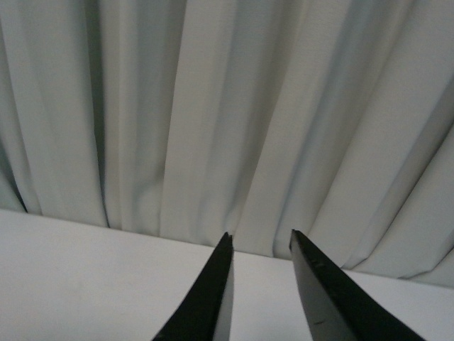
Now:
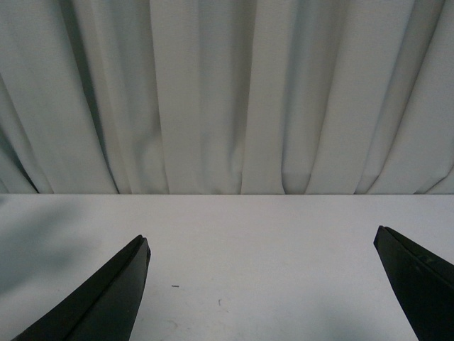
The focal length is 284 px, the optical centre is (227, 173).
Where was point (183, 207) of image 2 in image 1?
[171, 254]
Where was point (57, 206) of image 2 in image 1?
[44, 231]
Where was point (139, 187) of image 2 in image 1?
[130, 225]
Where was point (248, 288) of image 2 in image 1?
out of view
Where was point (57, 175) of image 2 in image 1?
[49, 199]
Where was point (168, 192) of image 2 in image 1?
[158, 235]
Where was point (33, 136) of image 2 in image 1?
[34, 161]
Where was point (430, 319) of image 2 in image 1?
on the gripper
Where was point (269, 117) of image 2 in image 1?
[272, 190]
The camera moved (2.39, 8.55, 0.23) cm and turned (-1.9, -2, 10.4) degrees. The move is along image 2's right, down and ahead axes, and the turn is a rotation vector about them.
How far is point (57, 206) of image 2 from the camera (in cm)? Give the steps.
Same point in image 1: (44, 231)
Lens distortion: small
With the camera's turn undone = (44, 231) rotated by (1.9, 2, -10.4) degrees = (71, 250)
Parallax in y = 250 - 206 = 44 px
Pixels from centre = 250 - 173 = 77 px
Depth = (focal length * move down - pixels from centre * move ahead) / parallax = (284 * 8.55 - 77 * 0.23) / 44 = (2428.2 - 17.71) / 44 = 2410.49 / 44 = 54.8 cm
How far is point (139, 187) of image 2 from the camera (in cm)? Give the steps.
Same point in image 1: (130, 225)
Lens distortion: small
With the camera's turn undone = (130, 225) rotated by (1.9, 2, -10.4) degrees = (151, 230)
Parallax in y = 230 - 187 = 43 px
Pixels from centre = 230 - 173 = 57 px
Depth = (focal length * move down - pixels from centre * move ahead) / parallax = (284 * 8.55 - 57 * 0.23) / 43 = (2428.2 - 13.11) / 43 = 2415.09 / 43 = 56.2 cm
